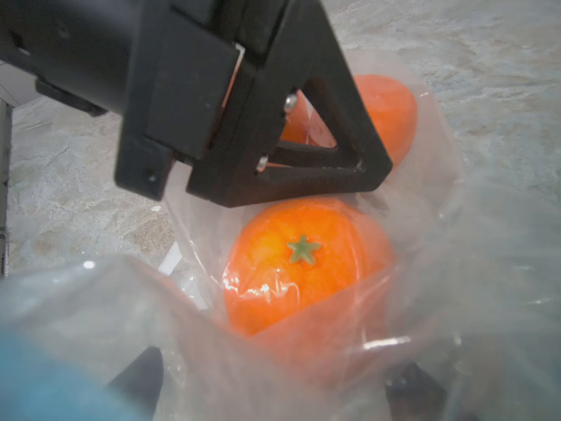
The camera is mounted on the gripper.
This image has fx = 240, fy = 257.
Looking from the camera, how much further away is the spot at (x=282, y=189) than the spot at (x=112, y=390)?
Answer: 0.037 m.
Are the camera and the orange located at (x=309, y=262) less than 0.2 m apart?
Answer: Yes.
Distance of the orange located at (x=309, y=262) relative to the spot at (x=340, y=265)?
Answer: 0.013 m.
How far is the spot at (x=420, y=15) from where the picture was taken?
Answer: 0.374 m.
